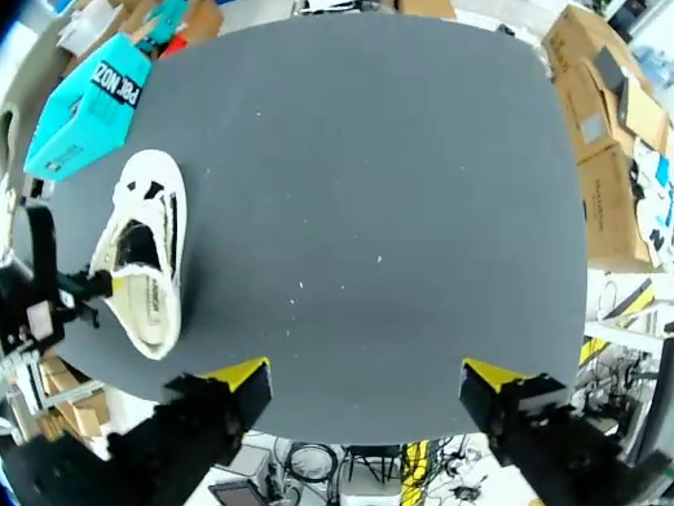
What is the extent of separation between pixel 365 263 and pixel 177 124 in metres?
0.385

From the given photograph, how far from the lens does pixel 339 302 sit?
314 mm

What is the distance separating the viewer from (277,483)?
85.2cm

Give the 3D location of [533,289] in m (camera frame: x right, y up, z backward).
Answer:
(0.259, -0.047, -0.289)

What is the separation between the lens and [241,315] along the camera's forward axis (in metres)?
0.327

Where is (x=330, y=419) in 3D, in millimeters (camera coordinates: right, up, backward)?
(-13, -215, -304)

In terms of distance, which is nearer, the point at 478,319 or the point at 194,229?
the point at 478,319

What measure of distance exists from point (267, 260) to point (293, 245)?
3.8 centimetres

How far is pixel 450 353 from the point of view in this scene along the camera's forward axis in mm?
295

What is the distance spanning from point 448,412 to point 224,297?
0.329m

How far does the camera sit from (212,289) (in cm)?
33.4

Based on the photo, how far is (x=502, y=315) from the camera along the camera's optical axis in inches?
11.48

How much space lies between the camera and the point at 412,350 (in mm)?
301

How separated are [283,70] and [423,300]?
393 mm

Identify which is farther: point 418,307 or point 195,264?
point 195,264

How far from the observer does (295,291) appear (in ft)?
1.053

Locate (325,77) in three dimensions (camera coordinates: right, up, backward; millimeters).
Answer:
(-23, 260, -341)

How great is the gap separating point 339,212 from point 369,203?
0.037m

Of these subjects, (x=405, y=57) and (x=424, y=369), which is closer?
(x=424, y=369)

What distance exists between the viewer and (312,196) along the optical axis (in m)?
0.328

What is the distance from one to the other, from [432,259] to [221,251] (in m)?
0.267
